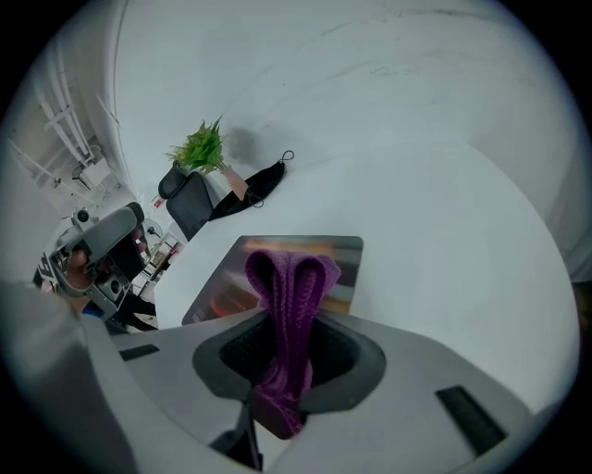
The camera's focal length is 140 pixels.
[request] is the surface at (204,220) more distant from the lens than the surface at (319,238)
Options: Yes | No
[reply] Yes
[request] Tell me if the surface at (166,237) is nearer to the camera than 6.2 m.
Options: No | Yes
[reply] Yes
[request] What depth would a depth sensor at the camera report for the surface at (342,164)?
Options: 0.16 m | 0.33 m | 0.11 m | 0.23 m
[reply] 0.33 m
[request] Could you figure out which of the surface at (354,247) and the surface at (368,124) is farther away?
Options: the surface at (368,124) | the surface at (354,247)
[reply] the surface at (368,124)
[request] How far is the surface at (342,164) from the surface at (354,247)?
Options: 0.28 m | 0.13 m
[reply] 0.28 m
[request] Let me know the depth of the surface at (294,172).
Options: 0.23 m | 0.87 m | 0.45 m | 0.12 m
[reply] 0.45 m
